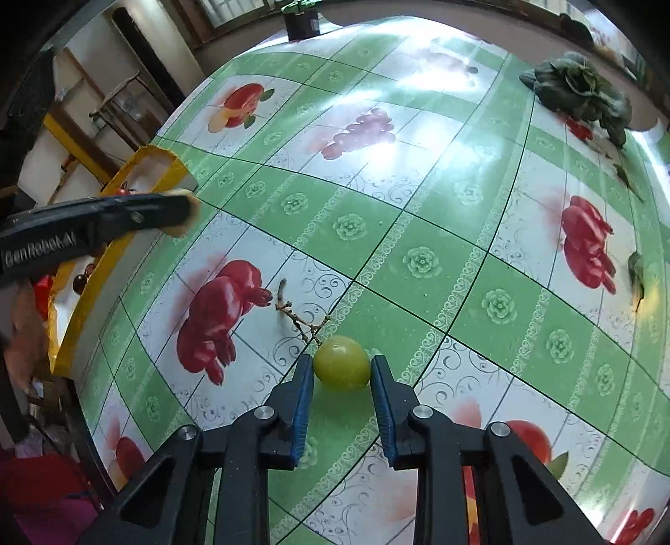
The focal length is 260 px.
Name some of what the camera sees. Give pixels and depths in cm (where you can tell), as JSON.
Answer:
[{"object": "green fruit-print tablecloth", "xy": [419, 259], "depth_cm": 14.6}, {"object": "green grape", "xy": [341, 364], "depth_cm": 11.2}, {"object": "tray", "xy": [163, 168], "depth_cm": 25.9}, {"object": "black pot", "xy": [300, 23]}, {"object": "bare stem", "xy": [298, 320], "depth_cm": 15.0}]

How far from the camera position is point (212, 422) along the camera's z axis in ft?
0.451

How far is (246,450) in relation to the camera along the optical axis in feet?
0.198

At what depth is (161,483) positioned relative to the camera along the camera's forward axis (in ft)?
0.154

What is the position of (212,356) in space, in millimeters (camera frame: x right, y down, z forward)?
(-82, 39, 154)

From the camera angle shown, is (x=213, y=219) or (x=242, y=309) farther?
(x=213, y=219)

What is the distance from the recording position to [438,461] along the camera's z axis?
5.5 centimetres

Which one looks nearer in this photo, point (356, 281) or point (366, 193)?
point (356, 281)

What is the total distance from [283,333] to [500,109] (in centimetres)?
31.3

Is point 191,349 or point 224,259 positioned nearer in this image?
point 191,349

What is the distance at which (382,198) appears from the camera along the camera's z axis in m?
0.166

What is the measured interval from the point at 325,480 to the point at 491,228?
18.0 cm

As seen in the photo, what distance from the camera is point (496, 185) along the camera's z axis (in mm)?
151

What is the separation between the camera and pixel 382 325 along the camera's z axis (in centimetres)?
13.8

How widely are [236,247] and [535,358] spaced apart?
0.212 metres

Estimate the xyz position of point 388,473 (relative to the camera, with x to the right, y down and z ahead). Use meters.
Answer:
(0.026, 0.091, 0.109)

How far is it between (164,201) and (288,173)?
0.375 ft

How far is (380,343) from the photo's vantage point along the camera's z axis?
135 millimetres
